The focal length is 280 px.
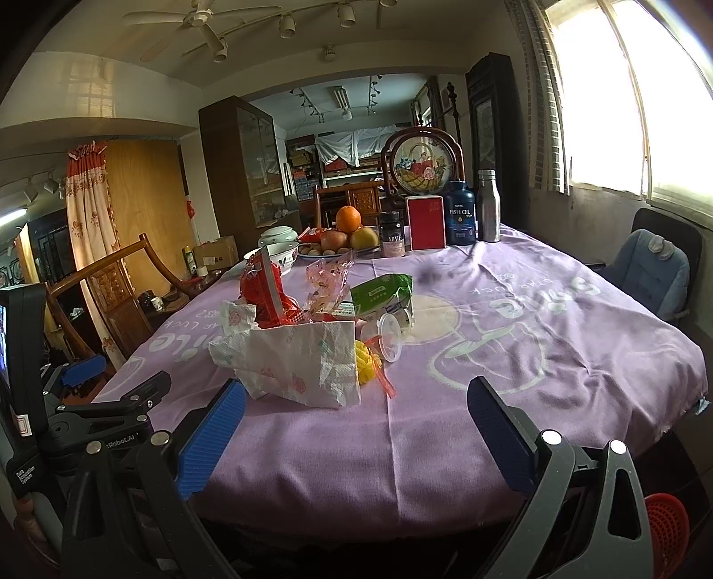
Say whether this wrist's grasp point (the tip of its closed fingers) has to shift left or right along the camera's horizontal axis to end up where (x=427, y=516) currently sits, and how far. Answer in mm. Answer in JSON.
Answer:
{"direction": "right", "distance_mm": 49}

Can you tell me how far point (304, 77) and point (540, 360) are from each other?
110.75 inches

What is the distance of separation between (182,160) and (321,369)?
294.0 centimetres

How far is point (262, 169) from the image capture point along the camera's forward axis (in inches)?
105.04

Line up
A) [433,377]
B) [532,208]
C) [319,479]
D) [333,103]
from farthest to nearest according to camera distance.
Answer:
[333,103], [532,208], [433,377], [319,479]

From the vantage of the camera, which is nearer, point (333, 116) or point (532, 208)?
point (532, 208)

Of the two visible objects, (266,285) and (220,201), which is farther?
(220,201)

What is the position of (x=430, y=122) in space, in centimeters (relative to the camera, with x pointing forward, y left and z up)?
(319.1, -103.2, 258.0)

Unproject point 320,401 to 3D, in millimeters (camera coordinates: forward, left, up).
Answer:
(257, 37, -96)

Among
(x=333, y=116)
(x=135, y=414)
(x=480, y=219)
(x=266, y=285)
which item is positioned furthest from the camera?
(x=333, y=116)

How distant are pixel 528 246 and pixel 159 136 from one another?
9.293 feet

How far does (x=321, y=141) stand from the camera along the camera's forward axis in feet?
14.617

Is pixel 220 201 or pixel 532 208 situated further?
pixel 220 201

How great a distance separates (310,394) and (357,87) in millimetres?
4199

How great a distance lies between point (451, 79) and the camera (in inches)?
77.46

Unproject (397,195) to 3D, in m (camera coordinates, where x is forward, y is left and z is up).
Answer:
(0.801, -0.123, 0.336)

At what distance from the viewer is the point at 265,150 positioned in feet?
9.108

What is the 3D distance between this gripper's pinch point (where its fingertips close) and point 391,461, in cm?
10.7

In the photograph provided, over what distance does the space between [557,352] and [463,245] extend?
0.507 meters

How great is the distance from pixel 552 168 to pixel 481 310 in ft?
4.144

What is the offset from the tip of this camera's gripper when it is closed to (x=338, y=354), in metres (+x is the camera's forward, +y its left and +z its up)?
(0.130, 0.020, -0.012)

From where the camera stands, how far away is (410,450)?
0.193 m

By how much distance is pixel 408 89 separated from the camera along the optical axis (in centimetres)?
326.8

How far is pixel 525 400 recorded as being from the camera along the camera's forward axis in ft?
0.697

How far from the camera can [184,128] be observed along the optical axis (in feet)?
5.805

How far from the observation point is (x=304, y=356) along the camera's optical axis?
0.260 metres

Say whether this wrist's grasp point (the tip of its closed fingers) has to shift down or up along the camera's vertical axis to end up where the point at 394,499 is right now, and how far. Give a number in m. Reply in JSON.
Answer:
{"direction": "down", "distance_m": 0.107}
